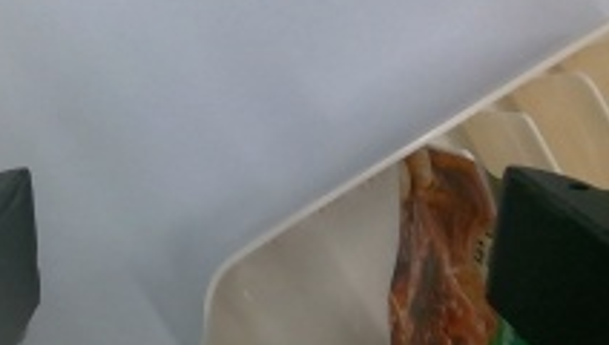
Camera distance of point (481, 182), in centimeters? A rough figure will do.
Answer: 22 centimeters
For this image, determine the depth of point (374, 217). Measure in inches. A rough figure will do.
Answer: 12 inches
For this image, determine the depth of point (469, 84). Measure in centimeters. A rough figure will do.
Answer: 29 centimeters
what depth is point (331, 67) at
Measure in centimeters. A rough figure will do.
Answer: 29 centimeters
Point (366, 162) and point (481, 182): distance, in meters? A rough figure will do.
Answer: 0.08 meters
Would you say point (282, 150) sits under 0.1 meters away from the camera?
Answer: No
